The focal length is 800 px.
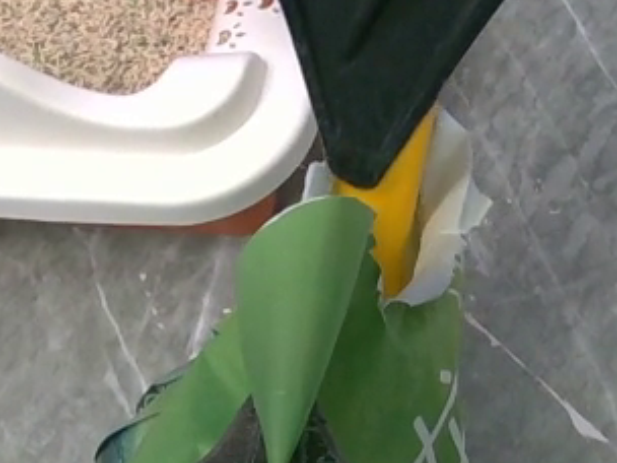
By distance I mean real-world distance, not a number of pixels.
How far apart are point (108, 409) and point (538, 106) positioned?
0.883 feet

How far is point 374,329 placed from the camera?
15.7 cm

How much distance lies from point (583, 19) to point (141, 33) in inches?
9.61

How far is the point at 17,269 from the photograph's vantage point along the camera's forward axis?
1.403 feet

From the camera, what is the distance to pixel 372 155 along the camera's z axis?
20.8 cm

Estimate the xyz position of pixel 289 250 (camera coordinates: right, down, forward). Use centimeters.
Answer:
(-0.3, 0.3, 12.4)

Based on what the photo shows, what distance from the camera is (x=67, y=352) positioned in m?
0.403

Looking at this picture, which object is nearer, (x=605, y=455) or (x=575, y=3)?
(x=605, y=455)

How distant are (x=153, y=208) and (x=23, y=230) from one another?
16.6cm

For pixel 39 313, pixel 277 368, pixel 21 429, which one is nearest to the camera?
pixel 277 368

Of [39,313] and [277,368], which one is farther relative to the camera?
[39,313]

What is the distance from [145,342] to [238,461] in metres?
0.305

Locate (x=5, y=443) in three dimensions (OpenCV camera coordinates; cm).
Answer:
(-15.1, 10.5, 38.7)

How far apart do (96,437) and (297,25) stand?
25.9cm

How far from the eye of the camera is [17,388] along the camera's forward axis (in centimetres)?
39.8

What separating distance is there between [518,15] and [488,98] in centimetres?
5.6

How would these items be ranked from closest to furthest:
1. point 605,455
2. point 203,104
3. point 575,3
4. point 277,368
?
1. point 277,368
2. point 203,104
3. point 605,455
4. point 575,3

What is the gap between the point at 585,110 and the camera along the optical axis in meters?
0.417

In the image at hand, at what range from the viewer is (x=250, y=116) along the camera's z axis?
0.308 metres

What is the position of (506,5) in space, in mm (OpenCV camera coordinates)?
(110, -124, 452)

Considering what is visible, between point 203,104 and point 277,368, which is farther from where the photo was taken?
point 203,104

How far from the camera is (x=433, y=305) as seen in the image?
0.638ft

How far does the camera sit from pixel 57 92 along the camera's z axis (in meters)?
0.298
